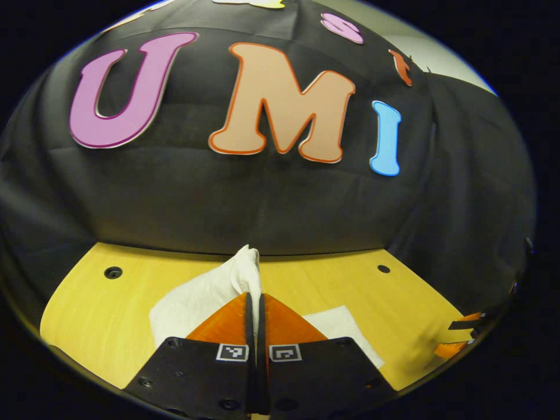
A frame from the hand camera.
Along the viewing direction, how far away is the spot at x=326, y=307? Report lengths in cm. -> 40.9 cm
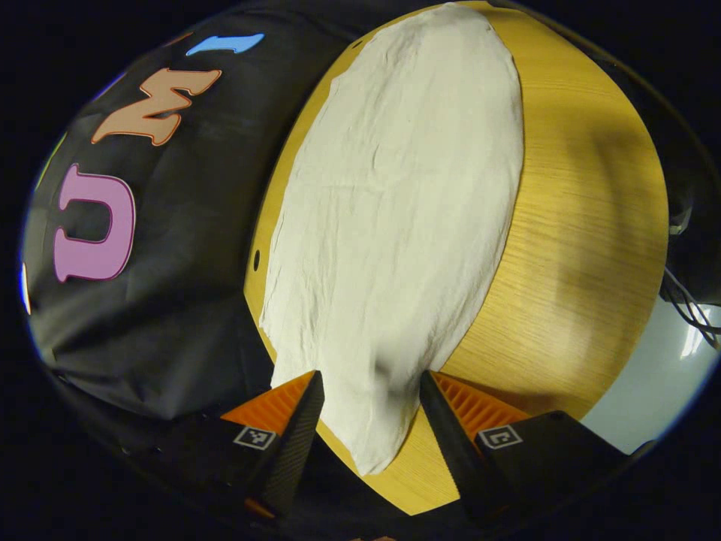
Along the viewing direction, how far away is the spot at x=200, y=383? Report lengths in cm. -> 49.6 cm
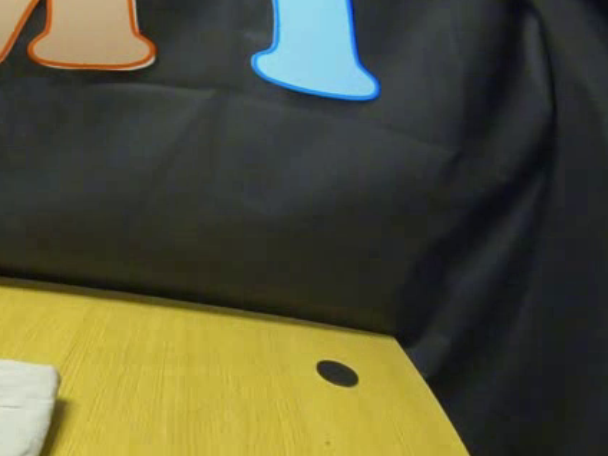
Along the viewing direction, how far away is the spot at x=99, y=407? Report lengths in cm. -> 32.2 cm
